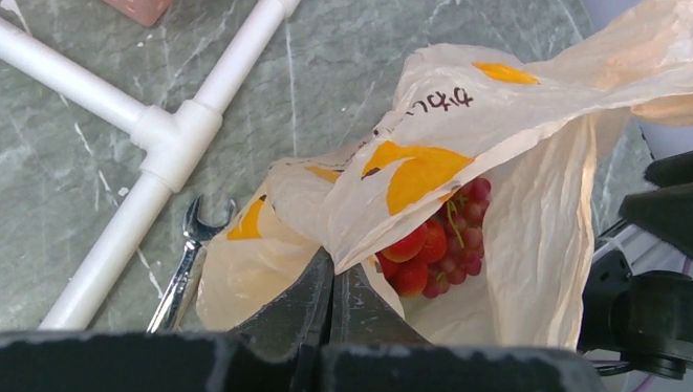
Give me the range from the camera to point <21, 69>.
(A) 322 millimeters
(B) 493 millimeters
A
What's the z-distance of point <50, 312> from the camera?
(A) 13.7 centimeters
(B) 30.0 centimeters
B
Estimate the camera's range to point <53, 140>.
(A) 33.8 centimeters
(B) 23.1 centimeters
A
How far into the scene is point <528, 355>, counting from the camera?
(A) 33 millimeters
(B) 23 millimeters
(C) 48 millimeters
A
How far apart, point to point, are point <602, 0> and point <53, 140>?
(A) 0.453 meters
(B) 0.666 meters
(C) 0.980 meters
B
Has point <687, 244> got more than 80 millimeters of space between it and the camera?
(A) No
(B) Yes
B
